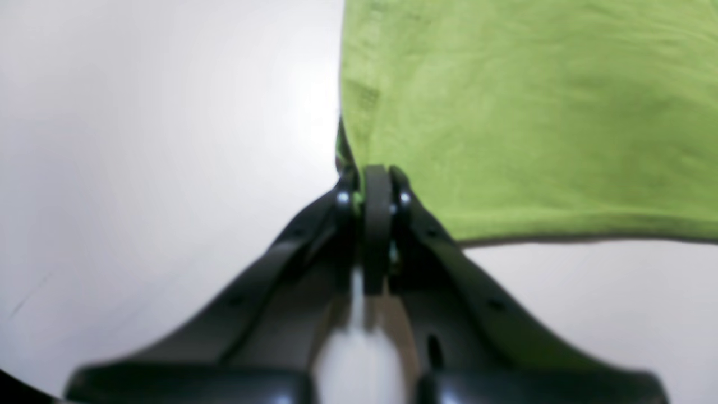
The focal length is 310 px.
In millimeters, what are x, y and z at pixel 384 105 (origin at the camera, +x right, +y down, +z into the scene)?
(9, -46, 140)

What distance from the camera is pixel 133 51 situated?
14.5 cm

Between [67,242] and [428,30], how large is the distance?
0.631ft

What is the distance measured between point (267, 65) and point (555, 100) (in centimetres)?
14.3

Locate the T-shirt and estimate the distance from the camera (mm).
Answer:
(504, 112), 147 mm

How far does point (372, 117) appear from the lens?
138mm

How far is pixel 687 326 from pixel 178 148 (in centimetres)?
24.7

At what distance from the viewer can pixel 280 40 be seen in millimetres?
154

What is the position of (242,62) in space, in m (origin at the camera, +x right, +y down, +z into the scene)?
(-0.061, -0.070, 0.150)

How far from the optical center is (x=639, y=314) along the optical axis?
13.7 cm

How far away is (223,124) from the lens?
0.144 meters

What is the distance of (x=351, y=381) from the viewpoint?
122 millimetres

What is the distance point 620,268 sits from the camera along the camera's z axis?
14.2cm

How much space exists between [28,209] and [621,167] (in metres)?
0.268

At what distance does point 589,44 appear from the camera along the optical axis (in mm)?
156
